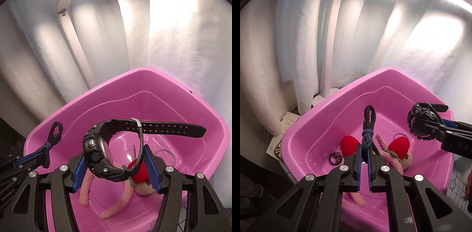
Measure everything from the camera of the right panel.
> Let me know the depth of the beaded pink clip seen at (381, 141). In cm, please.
33.8 cm
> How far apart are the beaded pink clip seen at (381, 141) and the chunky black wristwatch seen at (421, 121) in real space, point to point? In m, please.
0.219 m
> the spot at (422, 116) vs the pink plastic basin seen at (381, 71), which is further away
the pink plastic basin seen at (381, 71)
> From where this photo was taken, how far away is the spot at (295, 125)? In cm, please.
13.7 cm
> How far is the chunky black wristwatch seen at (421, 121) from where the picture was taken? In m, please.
0.132 m
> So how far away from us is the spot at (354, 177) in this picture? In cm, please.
7.1 cm
